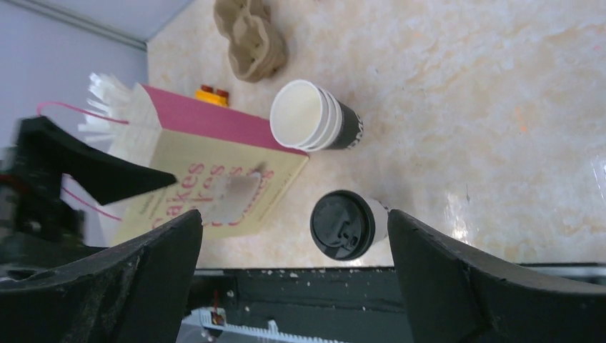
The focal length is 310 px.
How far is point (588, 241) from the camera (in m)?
0.331
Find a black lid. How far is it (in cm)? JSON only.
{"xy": [341, 223], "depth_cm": 38.3}
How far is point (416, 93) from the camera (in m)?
0.452
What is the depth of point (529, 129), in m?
0.368
